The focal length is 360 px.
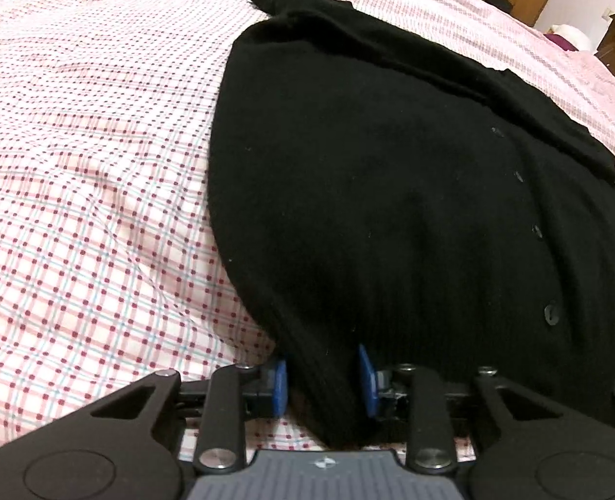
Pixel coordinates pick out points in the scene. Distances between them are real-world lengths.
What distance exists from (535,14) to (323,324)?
3436 millimetres

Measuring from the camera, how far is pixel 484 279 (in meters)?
0.169

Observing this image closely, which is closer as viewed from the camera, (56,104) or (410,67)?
(56,104)

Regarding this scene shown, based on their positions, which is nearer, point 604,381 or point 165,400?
point 165,400

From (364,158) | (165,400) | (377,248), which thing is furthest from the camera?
(364,158)

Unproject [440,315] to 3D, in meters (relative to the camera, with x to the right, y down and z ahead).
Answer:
(0.059, 0.029, 0.154)

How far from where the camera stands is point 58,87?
182mm

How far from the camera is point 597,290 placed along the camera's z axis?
193 millimetres

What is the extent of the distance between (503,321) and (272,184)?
0.434ft

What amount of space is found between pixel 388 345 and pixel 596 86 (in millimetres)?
1449

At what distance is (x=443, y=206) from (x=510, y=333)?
7.7 centimetres

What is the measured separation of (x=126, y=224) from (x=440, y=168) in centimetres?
17.8

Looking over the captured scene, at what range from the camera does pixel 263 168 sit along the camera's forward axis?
0.553 feet

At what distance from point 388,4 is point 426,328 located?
0.549 meters

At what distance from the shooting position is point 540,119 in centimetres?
33.5

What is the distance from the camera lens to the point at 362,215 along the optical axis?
0.551 feet

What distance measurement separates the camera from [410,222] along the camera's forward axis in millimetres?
175

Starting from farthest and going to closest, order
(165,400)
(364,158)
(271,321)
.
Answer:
(364,158) > (271,321) > (165,400)

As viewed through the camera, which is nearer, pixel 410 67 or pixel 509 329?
pixel 509 329

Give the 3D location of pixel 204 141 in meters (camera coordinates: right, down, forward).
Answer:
(-0.053, -0.056, 0.177)

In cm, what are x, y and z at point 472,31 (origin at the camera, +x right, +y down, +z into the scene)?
(31.8, -44.1, 57.1)

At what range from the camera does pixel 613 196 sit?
11.92 inches

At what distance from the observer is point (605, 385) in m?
0.164
